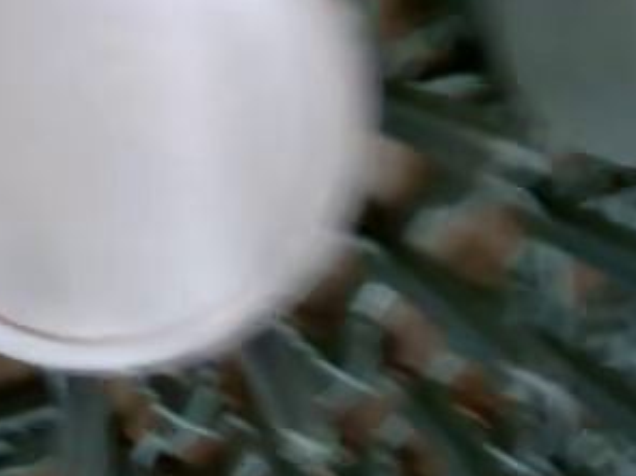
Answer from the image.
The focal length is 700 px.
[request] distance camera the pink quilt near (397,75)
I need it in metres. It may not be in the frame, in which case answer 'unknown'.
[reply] unknown
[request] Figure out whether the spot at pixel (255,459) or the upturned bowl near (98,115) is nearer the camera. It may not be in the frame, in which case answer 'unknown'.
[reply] upturned bowl near (98,115)
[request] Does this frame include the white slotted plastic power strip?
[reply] No
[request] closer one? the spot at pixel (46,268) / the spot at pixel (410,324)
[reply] spot at pixel (46,268)
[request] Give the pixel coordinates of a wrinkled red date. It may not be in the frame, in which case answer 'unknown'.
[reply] unknown
